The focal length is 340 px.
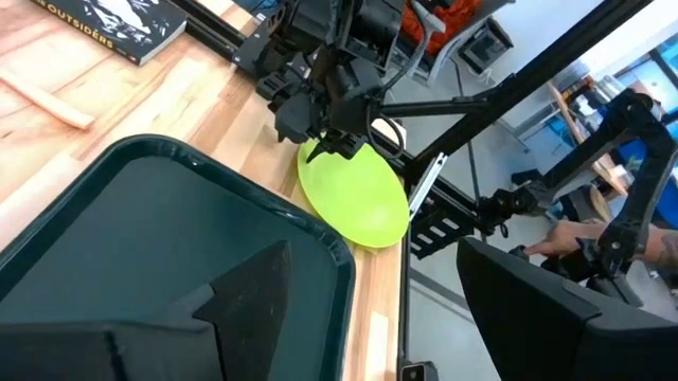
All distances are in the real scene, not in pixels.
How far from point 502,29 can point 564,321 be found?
207.56 inches

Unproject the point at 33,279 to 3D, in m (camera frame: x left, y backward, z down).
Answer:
(0.273, -0.301, 0.076)

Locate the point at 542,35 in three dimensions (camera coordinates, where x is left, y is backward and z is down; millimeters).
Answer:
(-2488, -4218, -1969)

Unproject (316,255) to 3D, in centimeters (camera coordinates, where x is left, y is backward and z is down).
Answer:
(3.8, -50.4, 9.0)

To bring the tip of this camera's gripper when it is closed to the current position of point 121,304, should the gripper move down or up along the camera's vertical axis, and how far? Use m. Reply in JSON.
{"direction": "down", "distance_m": 0.088}

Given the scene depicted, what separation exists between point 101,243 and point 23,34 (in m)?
0.292

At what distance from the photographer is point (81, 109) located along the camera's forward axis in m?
0.409

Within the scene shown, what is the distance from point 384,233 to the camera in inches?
24.37

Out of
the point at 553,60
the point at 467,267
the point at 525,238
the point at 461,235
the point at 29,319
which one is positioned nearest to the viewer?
the point at 467,267

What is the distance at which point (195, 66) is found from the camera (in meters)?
0.560

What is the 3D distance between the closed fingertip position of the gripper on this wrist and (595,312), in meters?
0.060

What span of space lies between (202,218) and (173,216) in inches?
1.36

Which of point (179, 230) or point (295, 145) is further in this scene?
point (295, 145)

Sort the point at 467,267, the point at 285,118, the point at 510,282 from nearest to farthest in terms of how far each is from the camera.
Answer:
the point at 510,282
the point at 467,267
the point at 285,118

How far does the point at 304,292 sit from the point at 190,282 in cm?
14.7

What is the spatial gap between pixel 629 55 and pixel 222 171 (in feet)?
14.847

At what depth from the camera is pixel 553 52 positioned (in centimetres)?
52.5

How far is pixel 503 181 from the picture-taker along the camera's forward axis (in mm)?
3506

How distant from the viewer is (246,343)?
2.77 inches

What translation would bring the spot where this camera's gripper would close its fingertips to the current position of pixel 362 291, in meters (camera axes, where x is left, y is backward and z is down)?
(-0.021, -0.413, 0.130)

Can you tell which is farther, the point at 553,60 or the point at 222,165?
the point at 553,60

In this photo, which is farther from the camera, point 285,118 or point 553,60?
point 553,60

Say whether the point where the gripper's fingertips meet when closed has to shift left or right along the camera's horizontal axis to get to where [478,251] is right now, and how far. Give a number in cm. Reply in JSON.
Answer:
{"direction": "right", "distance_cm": 2.7}

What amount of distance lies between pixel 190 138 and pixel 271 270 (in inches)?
17.89

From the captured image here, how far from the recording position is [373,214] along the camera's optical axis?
63.6cm

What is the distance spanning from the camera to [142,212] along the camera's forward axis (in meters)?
0.388

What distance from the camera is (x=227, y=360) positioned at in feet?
0.204
